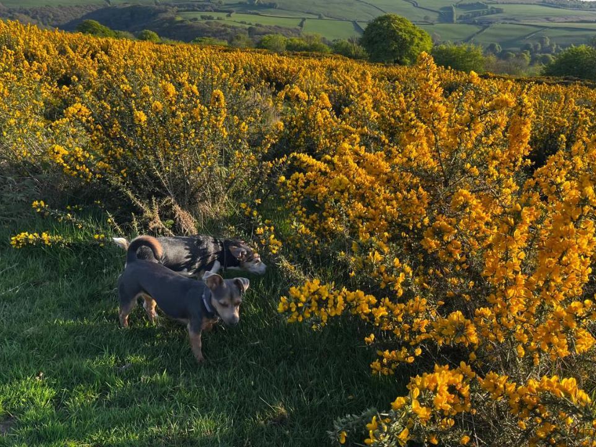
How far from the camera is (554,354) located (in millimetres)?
2099

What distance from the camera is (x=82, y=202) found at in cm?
507

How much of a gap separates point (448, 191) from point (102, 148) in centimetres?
411

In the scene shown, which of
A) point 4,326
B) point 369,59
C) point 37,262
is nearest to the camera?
point 4,326

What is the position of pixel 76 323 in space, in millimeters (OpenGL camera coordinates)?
(-1883, -847, -3339)

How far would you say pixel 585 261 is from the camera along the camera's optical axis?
223cm

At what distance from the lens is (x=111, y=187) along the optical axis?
4734 mm

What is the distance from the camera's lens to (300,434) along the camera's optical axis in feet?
8.16

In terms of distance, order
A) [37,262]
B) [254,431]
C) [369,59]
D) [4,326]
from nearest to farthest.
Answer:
1. [254,431]
2. [4,326]
3. [37,262]
4. [369,59]

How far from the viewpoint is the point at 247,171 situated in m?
5.12

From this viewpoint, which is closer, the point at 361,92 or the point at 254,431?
the point at 254,431

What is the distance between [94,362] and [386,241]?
2.40 metres

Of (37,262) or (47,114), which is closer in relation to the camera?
(37,262)

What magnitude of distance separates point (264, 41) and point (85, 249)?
37.8 meters

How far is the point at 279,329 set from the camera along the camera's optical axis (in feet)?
10.8

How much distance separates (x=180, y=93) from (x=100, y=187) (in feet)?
6.38

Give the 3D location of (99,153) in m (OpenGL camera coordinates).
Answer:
(-2.64, 0.93, -5.22)

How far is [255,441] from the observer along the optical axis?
2457mm

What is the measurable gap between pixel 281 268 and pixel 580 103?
9.11m

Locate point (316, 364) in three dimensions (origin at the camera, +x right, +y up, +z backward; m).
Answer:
(0.14, -1.07, -3.03)

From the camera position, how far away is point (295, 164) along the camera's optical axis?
4493mm

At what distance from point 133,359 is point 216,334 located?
27.0 inches

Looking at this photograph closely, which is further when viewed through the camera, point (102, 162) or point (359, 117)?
point (359, 117)
